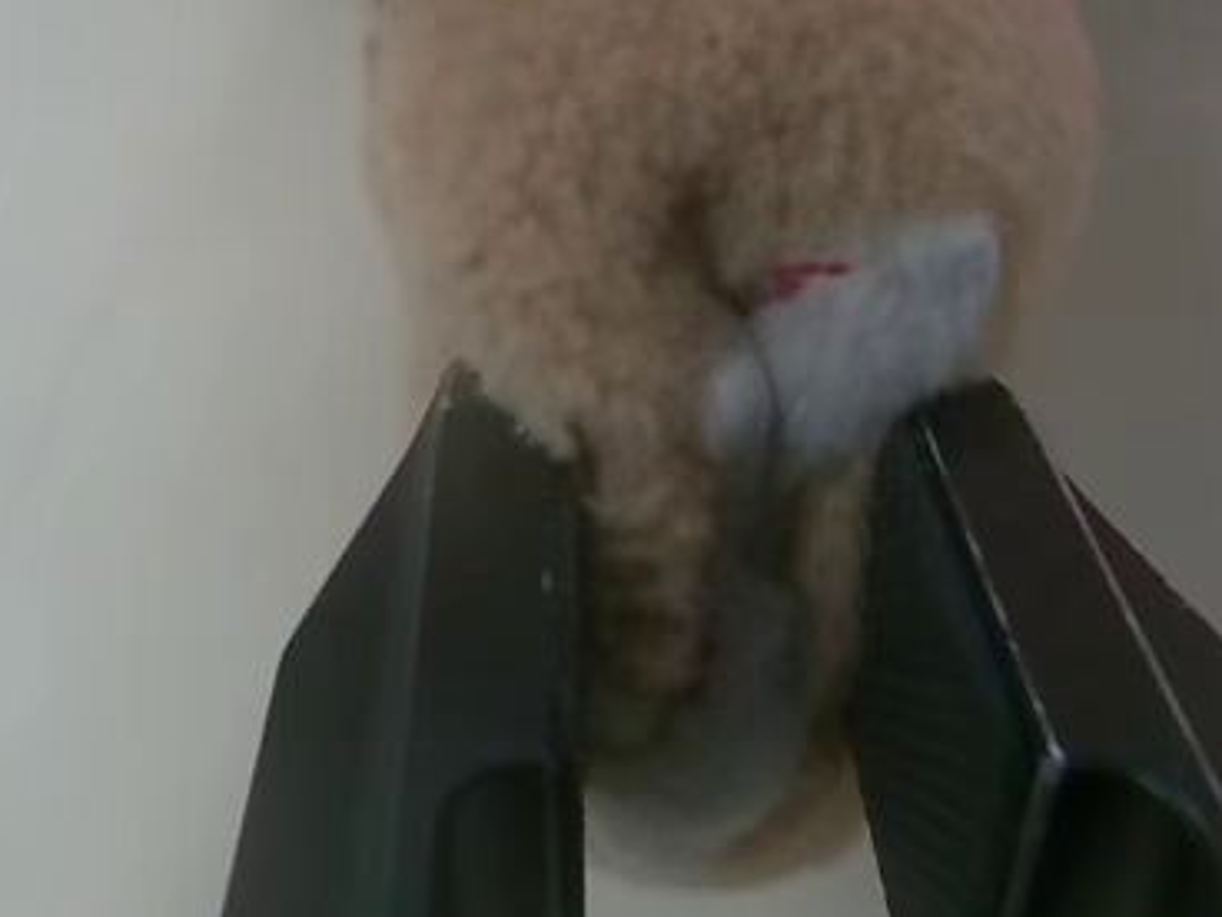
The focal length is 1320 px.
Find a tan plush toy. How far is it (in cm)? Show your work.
Position in the image: (735, 98)
Edges: (411, 306), (1071, 235)
Span in the image = √((1071 − 411)² + (306 − 235)²) = 664 px
True span ≈ 4.0 cm
Distance from the camera = focal length × true span / span in the image = 1320 × 4.0 / 664 = 8.0 cm
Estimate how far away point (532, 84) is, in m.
0.074
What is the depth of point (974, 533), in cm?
6.6
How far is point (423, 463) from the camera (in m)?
0.073
